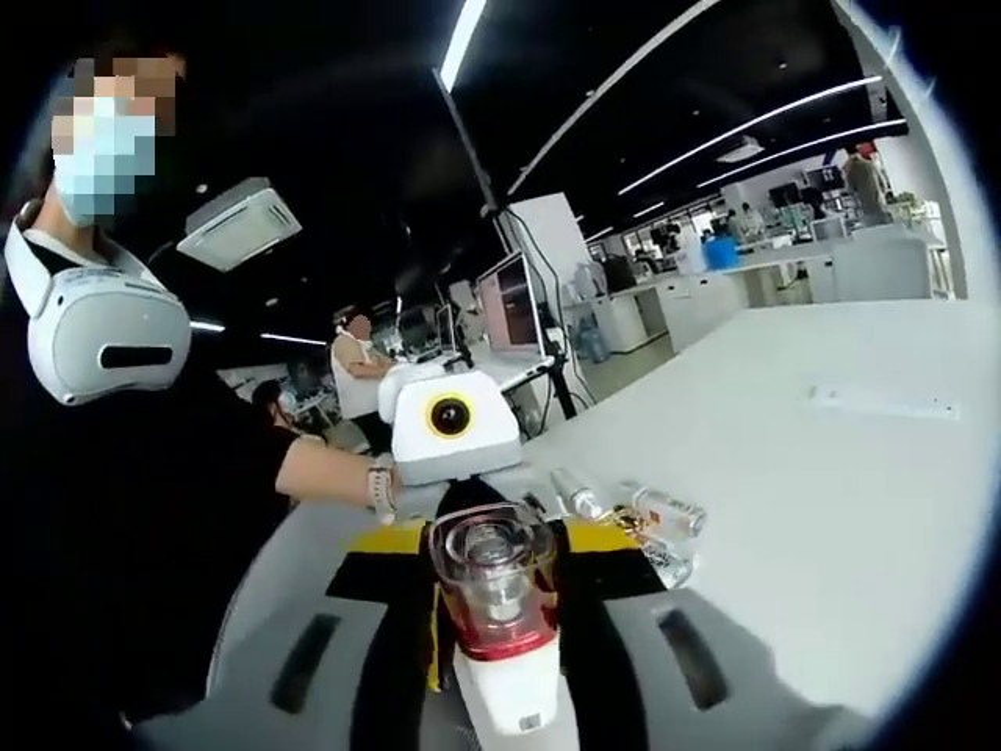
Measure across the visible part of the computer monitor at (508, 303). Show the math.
Physical size: about 21.7 cm
Endpoints: (502, 262), (515, 350)
Apparent size = sqrt((515 - 502)^2 + (350 - 262)^2) = 89 px
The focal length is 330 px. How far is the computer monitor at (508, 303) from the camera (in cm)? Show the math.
Distance from the camera = focal length * physical size / apparent size = 330 * 21.7 / 89 = 80.5 cm
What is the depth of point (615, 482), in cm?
41.0
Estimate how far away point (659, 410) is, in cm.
54.9
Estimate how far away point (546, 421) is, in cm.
223.6
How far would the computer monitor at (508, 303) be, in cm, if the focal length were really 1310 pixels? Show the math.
Distance from the camera = focal length * physical size / apparent size = 1310 * 21.7 / 89 = 319.4 cm
